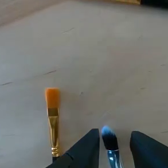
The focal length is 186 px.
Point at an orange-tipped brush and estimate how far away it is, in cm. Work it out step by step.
Location: (52, 117)
Endpoints: (52, 88), (53, 159)
Apparent span = sqrt((53 - 52)^2 + (159 - 88)^2) = 71 px
True span ≈ 4.4 cm
Depth = focal length * true span / apparent span = 186 * 4.4 / 71 = 11.5 cm
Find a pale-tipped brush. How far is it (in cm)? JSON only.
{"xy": [111, 152], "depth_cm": 11.0}
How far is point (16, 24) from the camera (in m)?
0.11
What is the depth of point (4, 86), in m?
0.12
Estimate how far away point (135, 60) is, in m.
0.10
